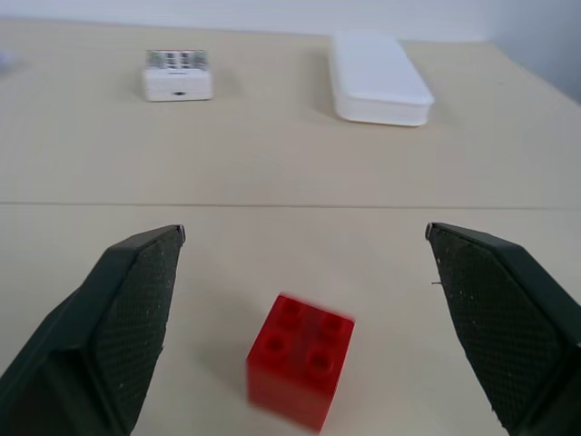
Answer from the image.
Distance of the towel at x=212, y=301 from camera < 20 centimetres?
This photo doesn't show any towel.
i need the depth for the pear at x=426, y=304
I can't find the pear in this picture.
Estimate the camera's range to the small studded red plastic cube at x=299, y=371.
12.4 centimetres
